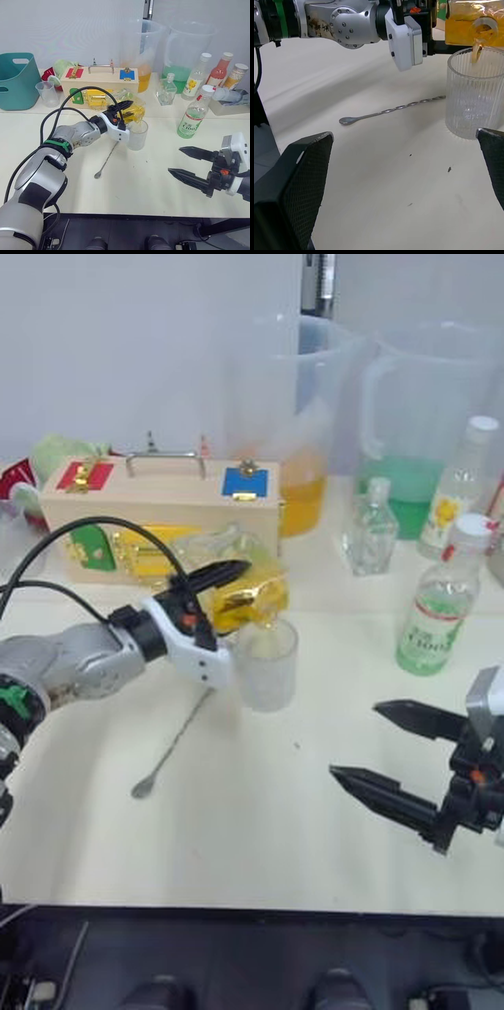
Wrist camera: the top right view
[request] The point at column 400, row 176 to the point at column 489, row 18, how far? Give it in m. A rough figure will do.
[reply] approx. 0.20m
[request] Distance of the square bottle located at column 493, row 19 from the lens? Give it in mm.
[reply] approx. 215mm
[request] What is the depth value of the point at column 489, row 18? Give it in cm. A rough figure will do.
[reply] approx. 22cm
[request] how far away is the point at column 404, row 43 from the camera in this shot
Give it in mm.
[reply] approx. 210mm
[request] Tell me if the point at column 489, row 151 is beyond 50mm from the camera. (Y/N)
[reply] Y
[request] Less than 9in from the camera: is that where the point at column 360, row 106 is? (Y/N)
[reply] N
